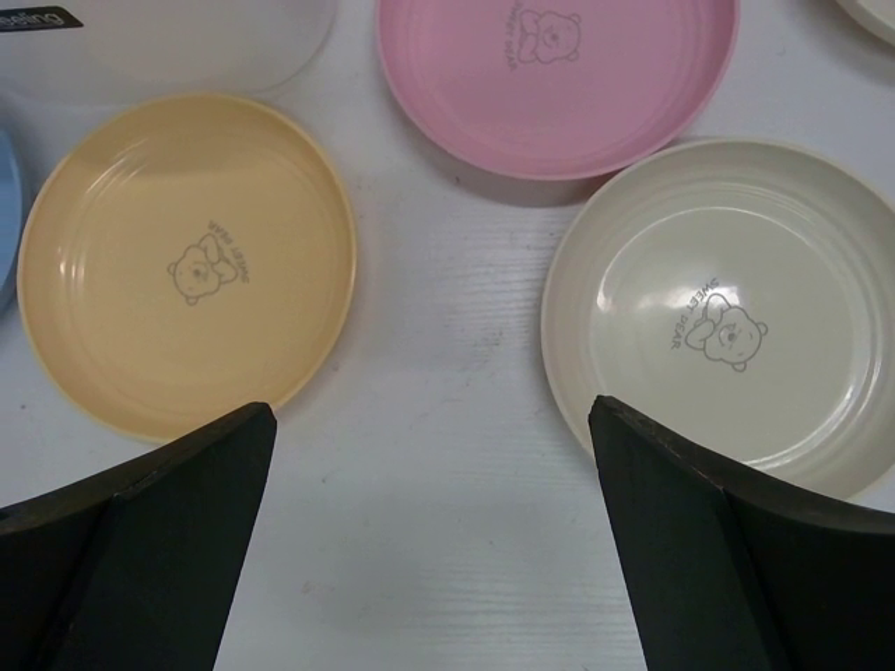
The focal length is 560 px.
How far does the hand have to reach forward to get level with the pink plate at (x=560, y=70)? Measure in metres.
0.25 m
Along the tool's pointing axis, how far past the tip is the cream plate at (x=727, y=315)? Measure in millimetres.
121 mm
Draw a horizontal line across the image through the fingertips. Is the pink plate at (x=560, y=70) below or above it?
above
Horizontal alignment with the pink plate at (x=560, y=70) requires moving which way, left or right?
right
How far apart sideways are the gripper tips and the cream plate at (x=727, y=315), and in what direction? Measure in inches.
right: 6 in
